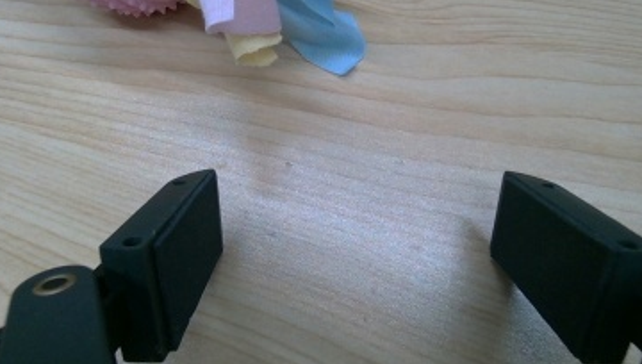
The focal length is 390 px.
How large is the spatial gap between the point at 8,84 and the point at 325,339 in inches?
5.23

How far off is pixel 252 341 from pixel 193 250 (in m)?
0.031

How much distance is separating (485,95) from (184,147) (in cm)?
9.7

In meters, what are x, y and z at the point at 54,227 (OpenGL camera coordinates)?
(-0.073, -0.012, -0.106)

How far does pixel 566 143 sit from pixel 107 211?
13.6cm

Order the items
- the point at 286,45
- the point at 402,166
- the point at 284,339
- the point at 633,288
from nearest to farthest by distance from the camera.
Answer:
the point at 633,288, the point at 284,339, the point at 402,166, the point at 286,45

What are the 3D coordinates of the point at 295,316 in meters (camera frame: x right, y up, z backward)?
(-0.006, -0.033, -0.094)

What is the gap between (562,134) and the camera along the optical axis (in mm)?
118

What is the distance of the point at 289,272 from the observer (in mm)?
99

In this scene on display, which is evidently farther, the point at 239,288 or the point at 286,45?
the point at 286,45

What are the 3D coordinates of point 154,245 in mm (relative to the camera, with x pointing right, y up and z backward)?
(-27, -10, -62)

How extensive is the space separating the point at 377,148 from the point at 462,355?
0.196 feet

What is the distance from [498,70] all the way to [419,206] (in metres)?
0.060

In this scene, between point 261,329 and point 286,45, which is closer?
point 261,329

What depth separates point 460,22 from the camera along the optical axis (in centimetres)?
14.2

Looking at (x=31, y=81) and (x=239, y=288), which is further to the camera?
(x=31, y=81)

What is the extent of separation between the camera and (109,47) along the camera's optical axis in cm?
13.8

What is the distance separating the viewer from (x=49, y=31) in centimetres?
14.2

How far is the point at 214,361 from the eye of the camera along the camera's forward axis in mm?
89

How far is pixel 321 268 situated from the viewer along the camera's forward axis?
0.100 meters

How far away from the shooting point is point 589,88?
0.127m

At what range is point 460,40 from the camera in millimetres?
138

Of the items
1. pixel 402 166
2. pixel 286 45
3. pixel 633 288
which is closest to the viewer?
pixel 633 288
